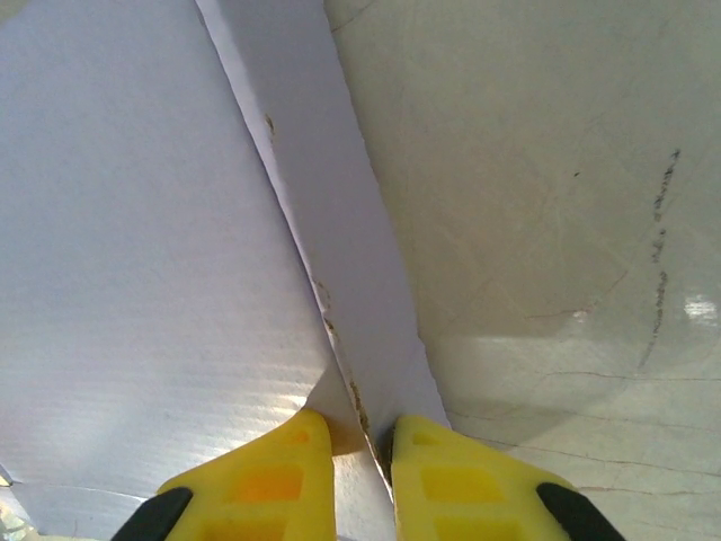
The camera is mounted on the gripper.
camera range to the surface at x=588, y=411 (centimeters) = 10.3
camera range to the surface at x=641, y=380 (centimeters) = 9.4
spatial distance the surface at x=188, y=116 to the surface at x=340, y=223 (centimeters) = 3.5
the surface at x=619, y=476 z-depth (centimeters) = 10.8
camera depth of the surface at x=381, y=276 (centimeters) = 9.5
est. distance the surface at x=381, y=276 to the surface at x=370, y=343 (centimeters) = 1.4
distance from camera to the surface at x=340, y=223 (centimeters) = 8.5
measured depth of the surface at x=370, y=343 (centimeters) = 9.0
